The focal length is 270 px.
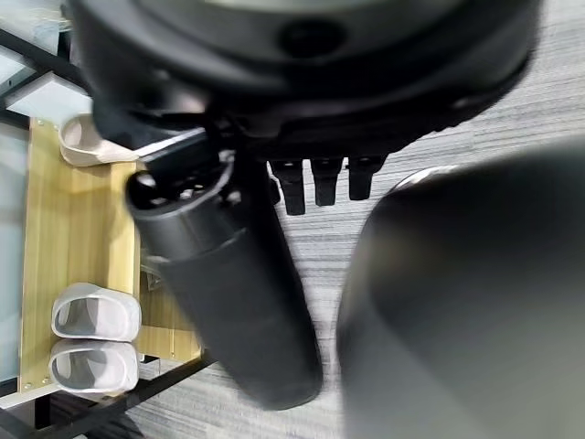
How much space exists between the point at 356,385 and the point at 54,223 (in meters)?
0.725

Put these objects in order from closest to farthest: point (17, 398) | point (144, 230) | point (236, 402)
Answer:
point (144, 230) → point (17, 398) → point (236, 402)

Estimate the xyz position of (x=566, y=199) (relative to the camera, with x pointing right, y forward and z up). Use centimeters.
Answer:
(7.1, 7.1, 0.7)

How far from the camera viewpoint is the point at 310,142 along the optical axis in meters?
0.066

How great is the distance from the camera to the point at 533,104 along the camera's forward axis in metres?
0.506

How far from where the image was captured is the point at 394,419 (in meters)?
0.075

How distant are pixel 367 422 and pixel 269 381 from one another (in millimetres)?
31

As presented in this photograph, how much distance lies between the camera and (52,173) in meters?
0.578

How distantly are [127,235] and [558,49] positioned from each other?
34.48 inches

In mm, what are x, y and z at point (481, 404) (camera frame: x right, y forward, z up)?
(45, 65, -42)

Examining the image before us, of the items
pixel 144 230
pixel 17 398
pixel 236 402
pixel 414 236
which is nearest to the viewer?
pixel 144 230

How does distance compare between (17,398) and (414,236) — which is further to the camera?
(17,398)

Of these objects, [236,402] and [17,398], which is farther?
[236,402]

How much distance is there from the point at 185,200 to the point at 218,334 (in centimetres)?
4.0

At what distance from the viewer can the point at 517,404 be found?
0.201 ft

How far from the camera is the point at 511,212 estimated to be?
2.98 inches

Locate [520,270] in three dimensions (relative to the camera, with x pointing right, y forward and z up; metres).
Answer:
(0.057, 0.069, -0.011)

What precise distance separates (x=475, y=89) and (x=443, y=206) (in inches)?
1.55

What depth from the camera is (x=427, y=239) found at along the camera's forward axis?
0.274ft

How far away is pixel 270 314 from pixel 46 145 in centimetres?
71.4

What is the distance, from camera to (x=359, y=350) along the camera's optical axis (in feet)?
0.282

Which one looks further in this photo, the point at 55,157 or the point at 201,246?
the point at 55,157

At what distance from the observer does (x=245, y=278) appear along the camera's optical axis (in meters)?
0.071
